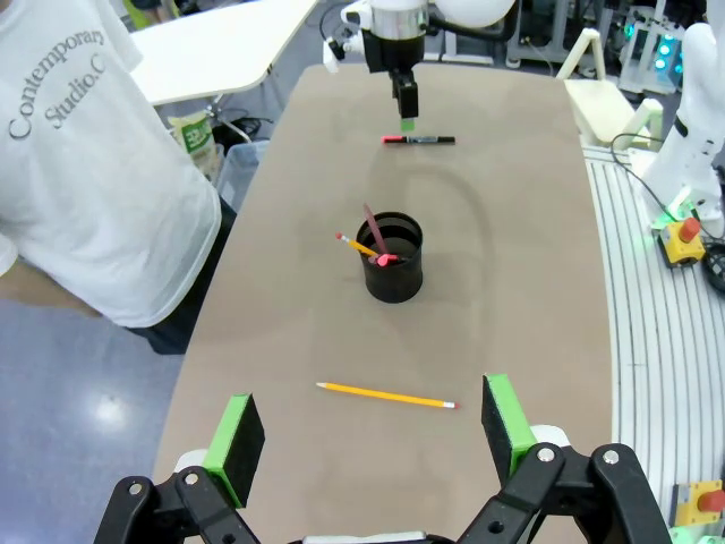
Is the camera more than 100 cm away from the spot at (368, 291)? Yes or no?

No

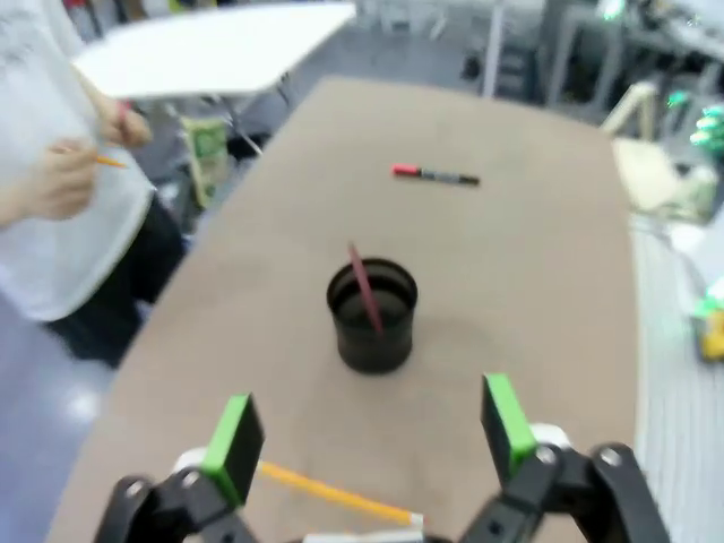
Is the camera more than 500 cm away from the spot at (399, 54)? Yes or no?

No

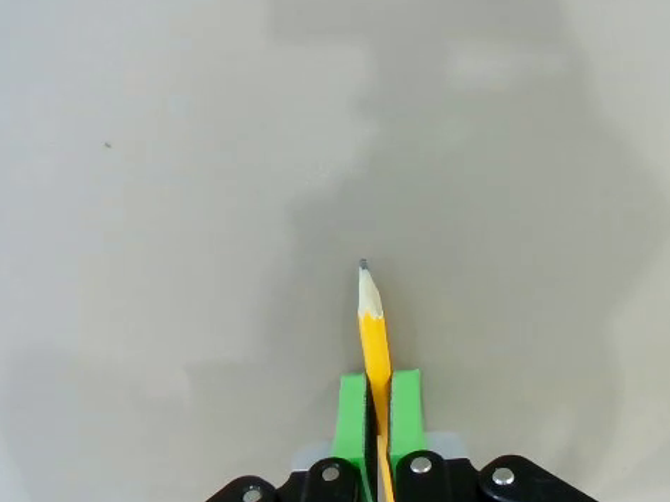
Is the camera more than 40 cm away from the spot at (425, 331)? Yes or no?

No

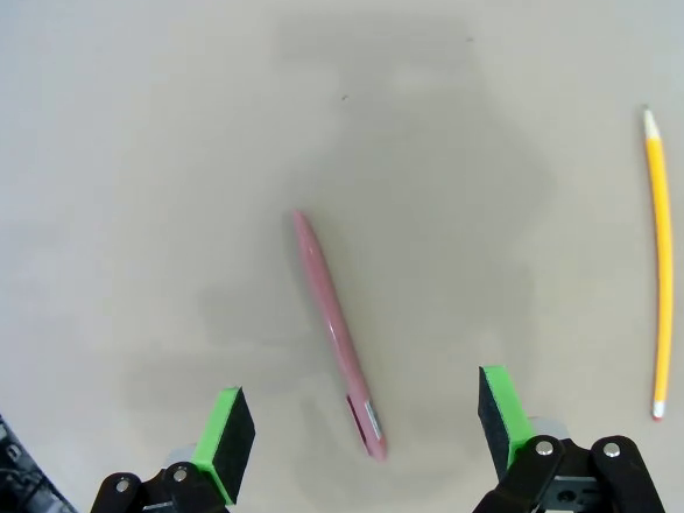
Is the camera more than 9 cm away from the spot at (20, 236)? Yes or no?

Yes

